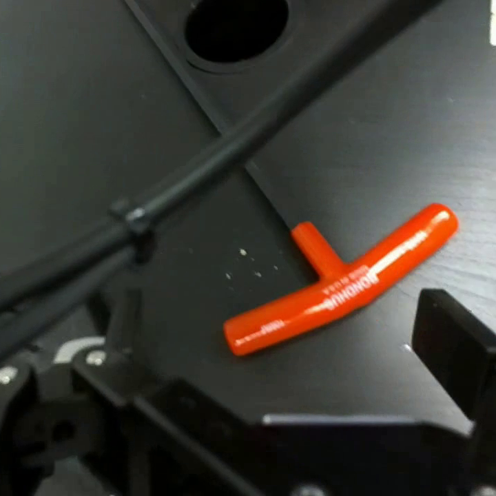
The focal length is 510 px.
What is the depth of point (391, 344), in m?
0.252
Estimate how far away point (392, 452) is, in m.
0.088
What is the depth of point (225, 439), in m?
0.083
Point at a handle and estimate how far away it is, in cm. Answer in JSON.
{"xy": [332, 298], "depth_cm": 25.2}
